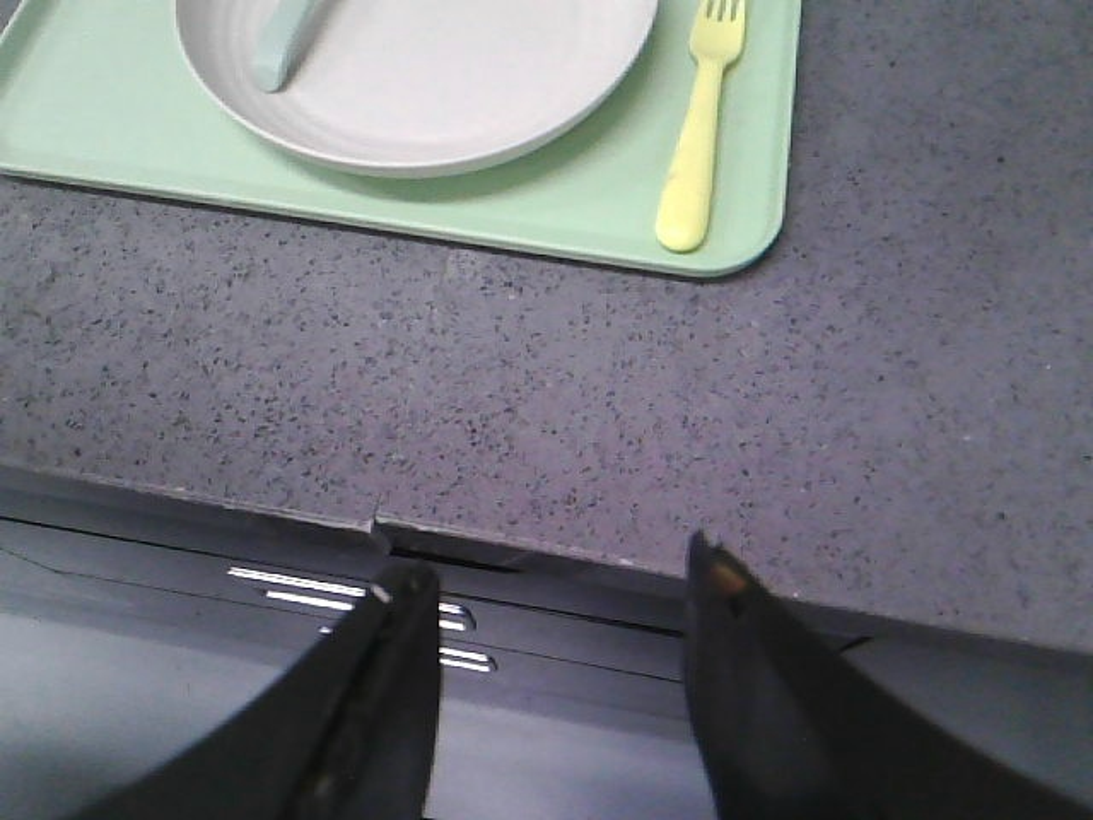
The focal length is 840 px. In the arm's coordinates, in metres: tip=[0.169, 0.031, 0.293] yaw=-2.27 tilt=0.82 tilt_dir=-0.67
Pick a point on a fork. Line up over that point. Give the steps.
Fork: pixel (692, 209)
Going straight down, the gripper lands at: (590, 790)
Error right in the picture ≈ 0.055 m
Error up in the picture ≈ 0.207 m
Picture right, in the arm's axes = (cos(yaw), sin(yaw)) = (cos(-2.27), sin(-2.27)) = (-0.644, -0.765)
Picture up, in the arm's axes = (-sin(yaw), cos(yaw)) = (0.765, -0.644)
Move = error right × picture right + error up × picture up = 0.055 × (-0.644, -0.765) + 0.207 × (0.765, -0.644) = (0.123, -0.175) m
New position = tip + move = (0.169, 0.031) + (0.123, -0.175) = (0.292, -0.144) m
Length of the move = √(0.123² + (-0.175)²) = 0.214 m
Lined up before the move (within 0.02 m)? 0.214 ≥ 0.02, so no
